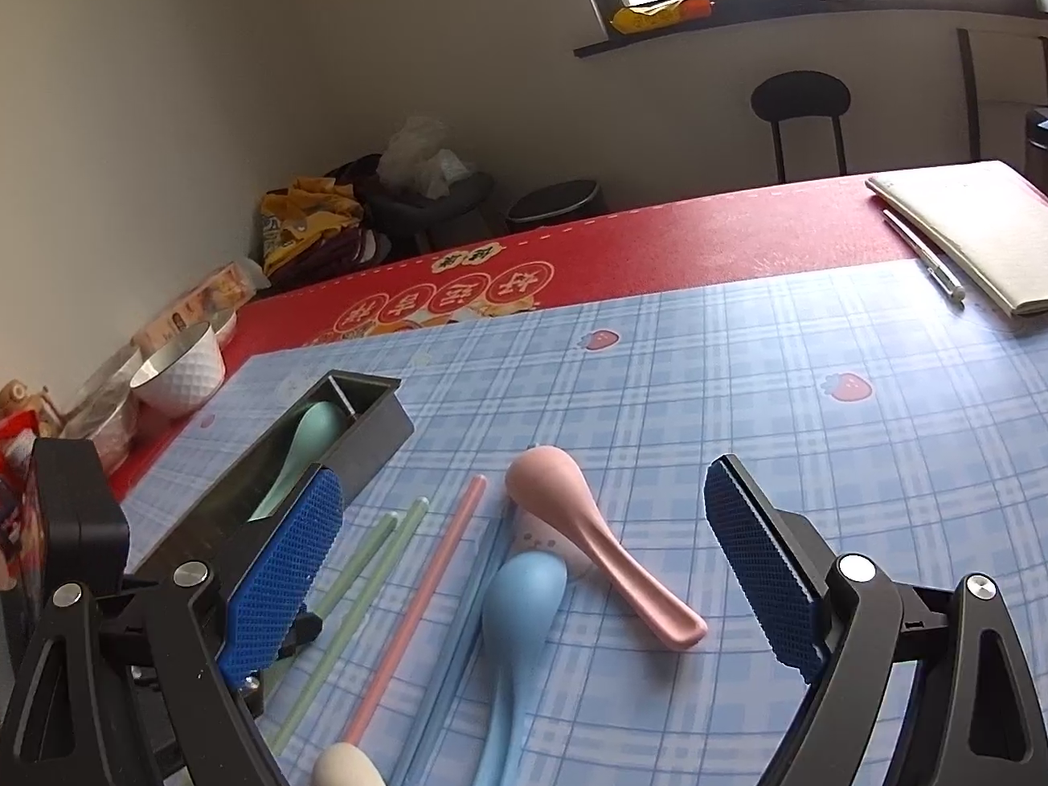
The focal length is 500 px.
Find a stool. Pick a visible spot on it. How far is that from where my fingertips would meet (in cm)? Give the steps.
Where the fingertips would meet: at (522, 476), depth ≈ 12.9 cm
Stool: at (565, 202), depth ≈ 114.3 cm
Forward = object depth - fingertip depth = 114.3 - 12.9 = 101.4 cm
Right of the fingertips ≈ 11.0 cm
Down from the fingertips ≈ -36.2 cm
Distance = √(forward² + right² + down²) = √(101.4² + 11.0² + (-36.2)²) = 108.2 cm
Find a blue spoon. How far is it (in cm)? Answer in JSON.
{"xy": [525, 593], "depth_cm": 18.9}
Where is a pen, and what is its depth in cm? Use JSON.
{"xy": [939, 274], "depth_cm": 25.9}
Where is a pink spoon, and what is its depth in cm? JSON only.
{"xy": [547, 485], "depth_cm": 23.3}
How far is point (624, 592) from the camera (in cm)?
18.6
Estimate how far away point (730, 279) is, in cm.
36.7
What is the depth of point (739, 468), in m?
0.098
